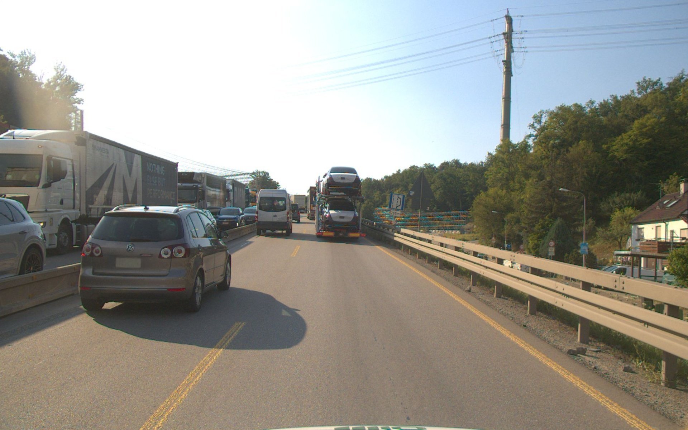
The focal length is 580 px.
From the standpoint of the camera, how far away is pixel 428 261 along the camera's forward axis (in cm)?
1955

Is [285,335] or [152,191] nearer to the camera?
[285,335]

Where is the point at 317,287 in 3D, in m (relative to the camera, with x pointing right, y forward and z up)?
(-0.67, 11.99, -1.51)

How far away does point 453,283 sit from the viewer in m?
13.1

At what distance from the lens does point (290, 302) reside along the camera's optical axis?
9880 millimetres

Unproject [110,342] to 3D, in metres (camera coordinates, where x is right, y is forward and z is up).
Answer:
(-2.84, 6.86, -1.48)

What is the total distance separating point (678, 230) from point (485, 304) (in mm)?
47999

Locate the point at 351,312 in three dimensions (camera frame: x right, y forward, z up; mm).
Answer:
(33, 9030, -1502)

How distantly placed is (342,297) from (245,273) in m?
4.42

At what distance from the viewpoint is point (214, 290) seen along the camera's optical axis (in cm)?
1053

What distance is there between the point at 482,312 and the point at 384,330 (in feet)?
7.54

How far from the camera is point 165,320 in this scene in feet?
26.4

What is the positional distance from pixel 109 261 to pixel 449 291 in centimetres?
669

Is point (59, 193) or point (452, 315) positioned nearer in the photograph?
point (452, 315)

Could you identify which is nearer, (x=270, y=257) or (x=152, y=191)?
(x=270, y=257)

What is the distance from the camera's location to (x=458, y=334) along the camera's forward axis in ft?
24.8

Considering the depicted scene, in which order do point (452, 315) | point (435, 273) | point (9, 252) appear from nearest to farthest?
point (452, 315) → point (9, 252) → point (435, 273)

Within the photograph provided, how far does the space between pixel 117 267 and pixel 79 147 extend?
14.2m

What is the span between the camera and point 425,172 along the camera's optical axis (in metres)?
23.7

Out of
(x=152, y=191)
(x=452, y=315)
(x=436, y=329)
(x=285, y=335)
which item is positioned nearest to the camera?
(x=285, y=335)

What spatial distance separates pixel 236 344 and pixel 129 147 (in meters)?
20.5

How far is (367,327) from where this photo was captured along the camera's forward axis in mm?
7896

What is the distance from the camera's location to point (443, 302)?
33.8ft
